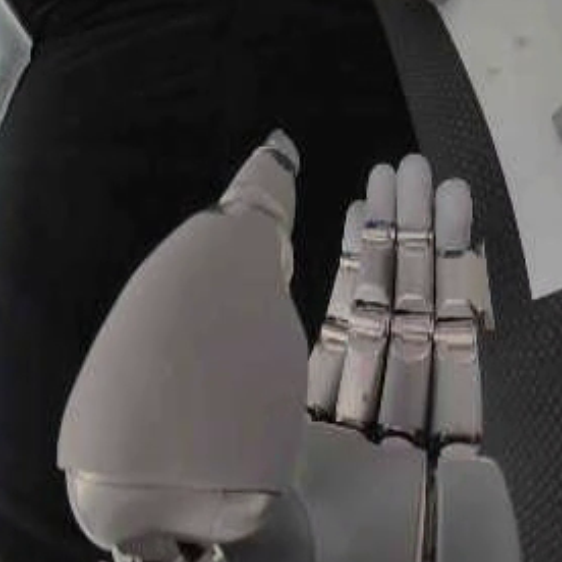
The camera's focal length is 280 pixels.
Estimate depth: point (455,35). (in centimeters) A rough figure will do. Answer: From the lens, point (455,35) is about 22 cm away.
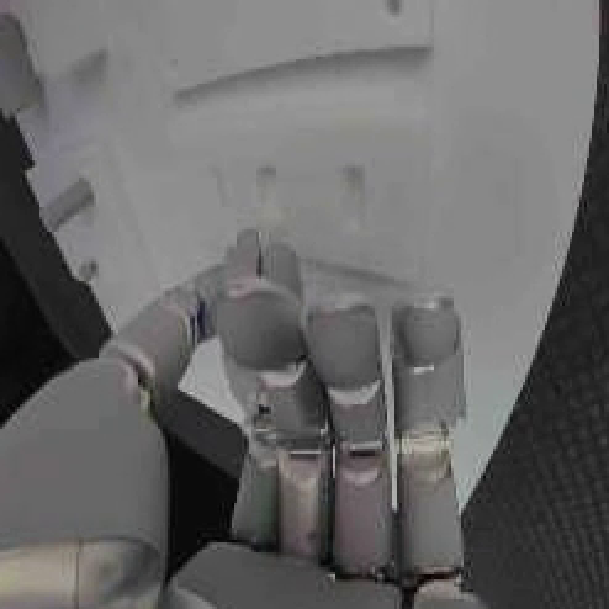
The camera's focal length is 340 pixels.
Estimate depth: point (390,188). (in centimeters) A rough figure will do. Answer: From the lens, point (390,188) is about 12 cm away.
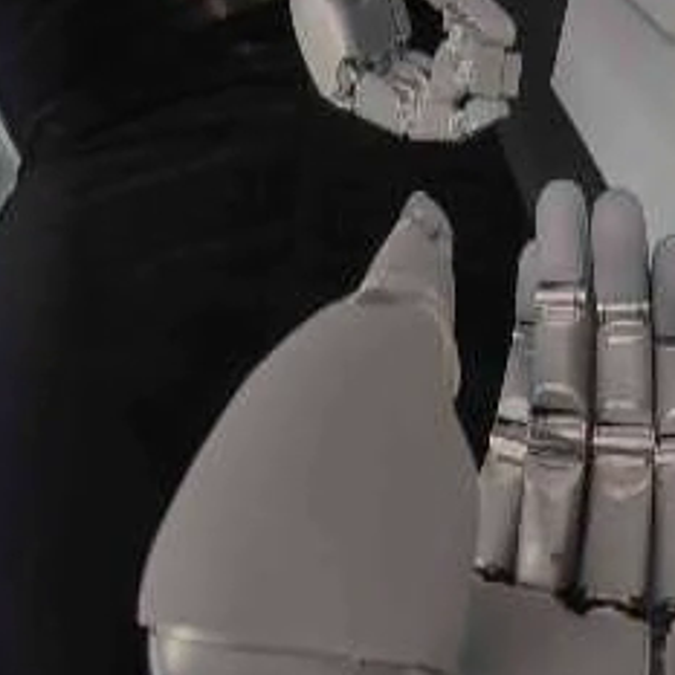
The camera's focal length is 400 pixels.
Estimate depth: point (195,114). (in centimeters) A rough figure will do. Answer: From the lens, point (195,114) is about 154 cm away.
